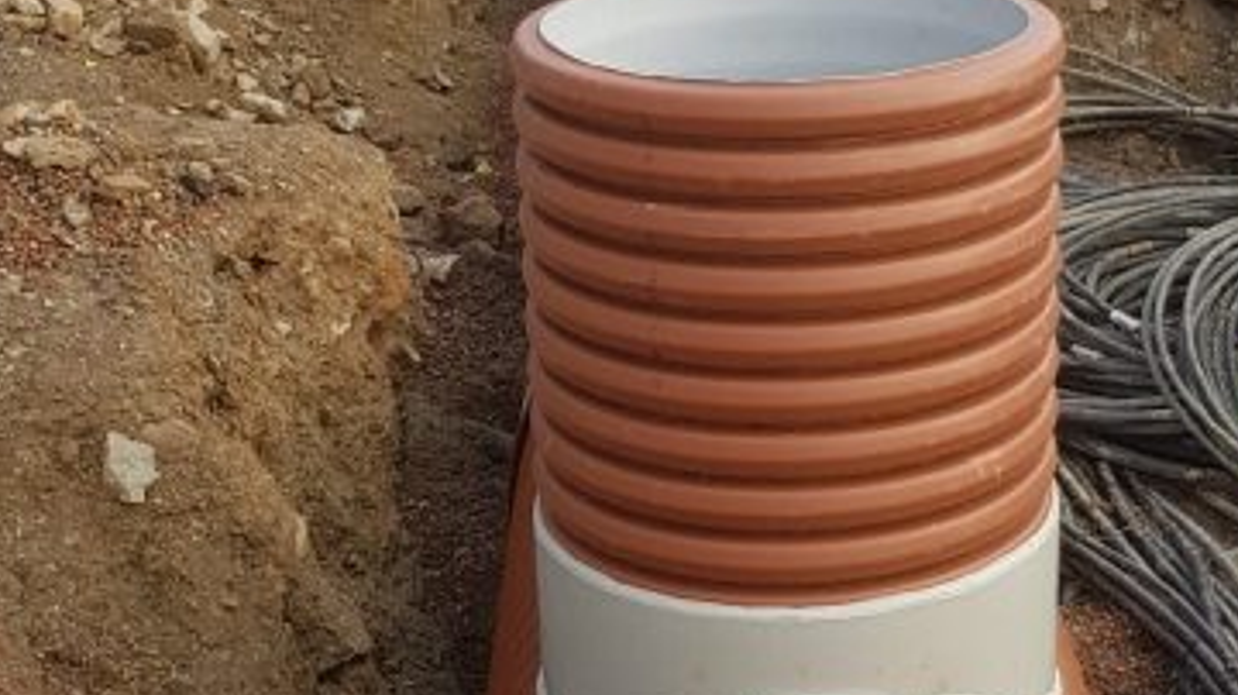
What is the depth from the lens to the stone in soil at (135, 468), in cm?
346.5
